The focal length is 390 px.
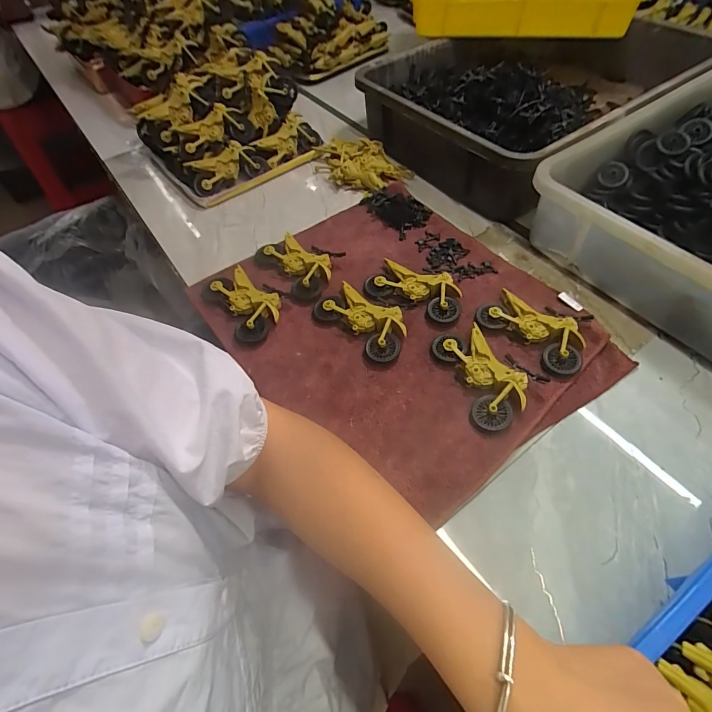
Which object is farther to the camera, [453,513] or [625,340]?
[625,340]

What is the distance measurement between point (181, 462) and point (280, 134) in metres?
0.583

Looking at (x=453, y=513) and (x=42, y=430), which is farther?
(x=453, y=513)

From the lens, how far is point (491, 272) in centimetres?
47.5

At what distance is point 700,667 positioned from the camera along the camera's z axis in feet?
0.711

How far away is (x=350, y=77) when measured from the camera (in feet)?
2.629

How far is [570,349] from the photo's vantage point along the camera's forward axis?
1.281 ft

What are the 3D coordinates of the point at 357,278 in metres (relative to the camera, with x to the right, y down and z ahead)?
(0.003, -0.096, 0.485)

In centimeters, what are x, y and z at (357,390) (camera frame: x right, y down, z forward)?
(0.2, 3.5, 40.1)

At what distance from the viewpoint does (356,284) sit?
18.93 inches

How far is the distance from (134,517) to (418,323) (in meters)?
0.329

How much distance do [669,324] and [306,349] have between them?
38.9cm

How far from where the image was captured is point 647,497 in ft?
1.067

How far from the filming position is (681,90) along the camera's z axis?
500 mm

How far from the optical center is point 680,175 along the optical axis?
450 millimetres

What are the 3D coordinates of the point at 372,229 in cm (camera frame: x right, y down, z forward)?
(2.4, -17.4, 53.7)

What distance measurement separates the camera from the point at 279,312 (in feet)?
1.506

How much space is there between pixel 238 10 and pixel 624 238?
0.905 m

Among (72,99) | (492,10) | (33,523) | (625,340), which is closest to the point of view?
(33,523)

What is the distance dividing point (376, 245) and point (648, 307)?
1.057ft

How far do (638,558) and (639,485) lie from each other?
6.1cm

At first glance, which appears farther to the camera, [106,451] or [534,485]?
[534,485]

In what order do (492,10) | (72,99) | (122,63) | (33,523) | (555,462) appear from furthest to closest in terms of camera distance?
(72,99), (122,63), (492,10), (555,462), (33,523)
